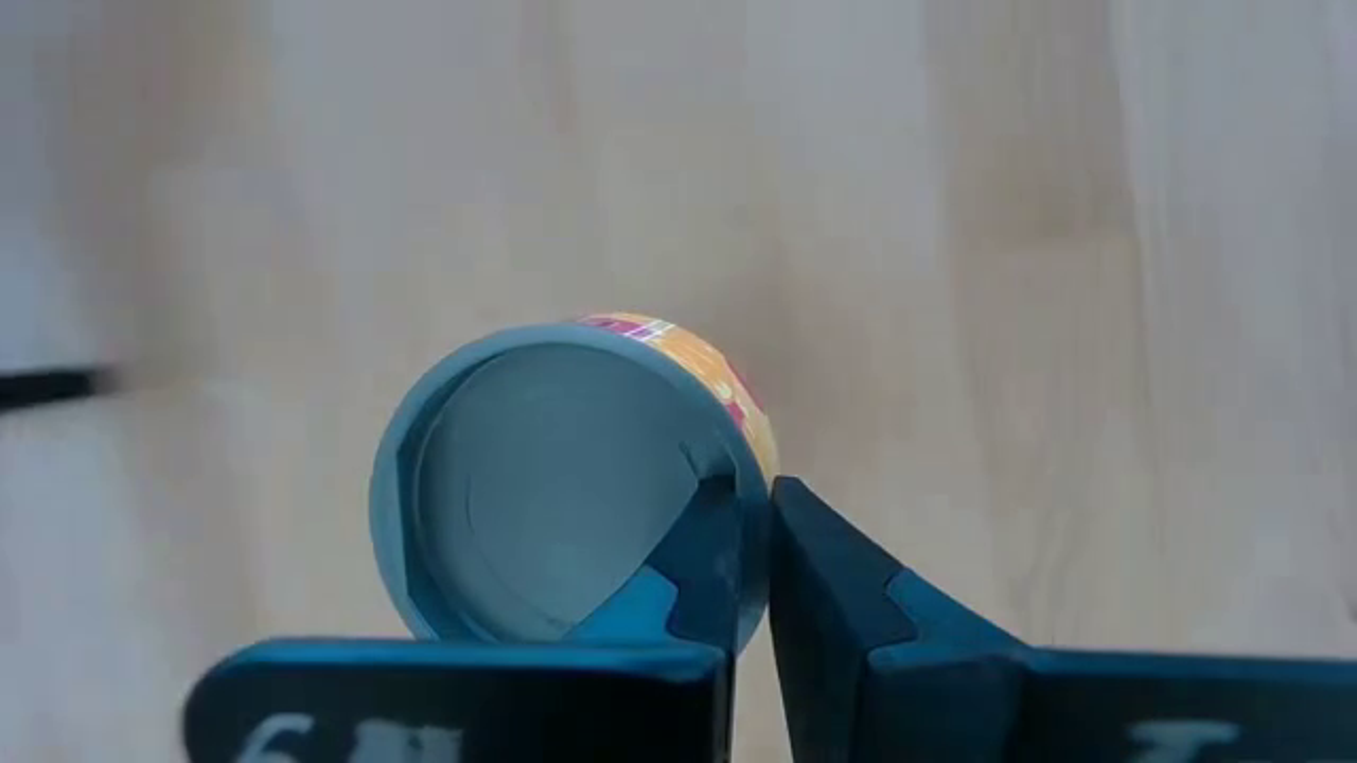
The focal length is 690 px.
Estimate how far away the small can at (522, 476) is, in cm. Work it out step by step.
Real size ≈ 6.4 cm
Opposite edges: (374, 474), (771, 481)
Apparent size = √((771 − 374)² + (481 − 474)²) = 397 px
Depth = focal length × real size ÷ apparent size = 690 × 6.4 ÷ 397 = 11.1 cm
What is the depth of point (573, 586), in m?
0.117
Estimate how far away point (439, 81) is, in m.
0.209
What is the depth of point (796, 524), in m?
0.085
